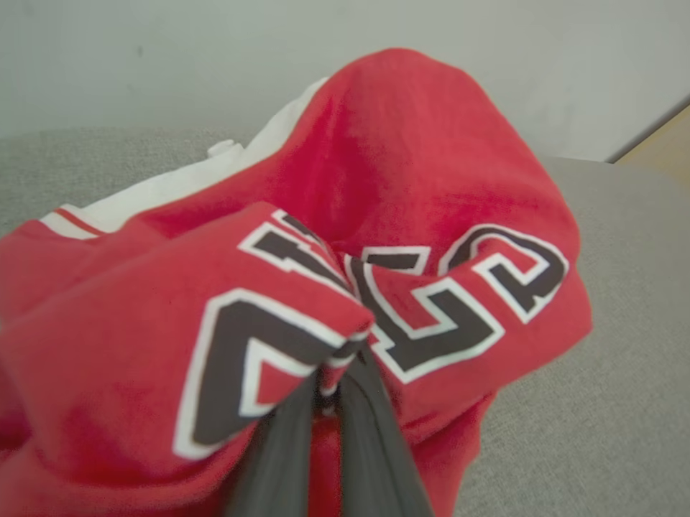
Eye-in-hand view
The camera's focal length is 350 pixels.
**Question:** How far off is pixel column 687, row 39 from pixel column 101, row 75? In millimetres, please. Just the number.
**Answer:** 865

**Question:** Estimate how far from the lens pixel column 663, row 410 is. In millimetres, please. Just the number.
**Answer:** 175

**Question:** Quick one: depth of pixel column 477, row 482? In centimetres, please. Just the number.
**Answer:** 11.9

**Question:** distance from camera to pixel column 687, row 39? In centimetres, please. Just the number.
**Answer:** 58.2

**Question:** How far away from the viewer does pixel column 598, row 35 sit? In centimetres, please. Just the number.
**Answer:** 52.1

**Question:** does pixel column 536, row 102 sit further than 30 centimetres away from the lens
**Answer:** yes

